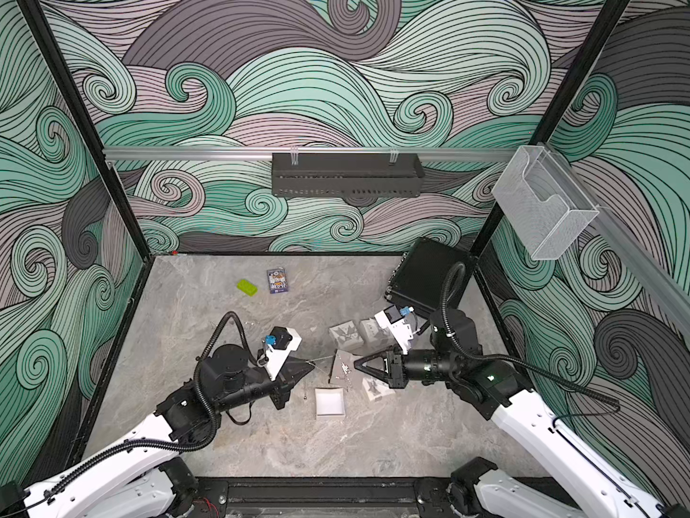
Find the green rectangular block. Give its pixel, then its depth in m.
(244, 285), 1.122 m
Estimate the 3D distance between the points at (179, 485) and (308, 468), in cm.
29.5
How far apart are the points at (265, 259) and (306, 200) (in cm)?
25.4
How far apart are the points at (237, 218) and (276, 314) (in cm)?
35.9
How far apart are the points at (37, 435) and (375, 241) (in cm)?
108.9
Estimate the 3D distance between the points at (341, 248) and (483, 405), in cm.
82.1
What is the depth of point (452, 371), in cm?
56.3
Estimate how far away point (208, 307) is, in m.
1.089
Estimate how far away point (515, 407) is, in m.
0.494
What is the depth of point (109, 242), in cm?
104.8
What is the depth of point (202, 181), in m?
1.064
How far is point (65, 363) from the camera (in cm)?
85.4
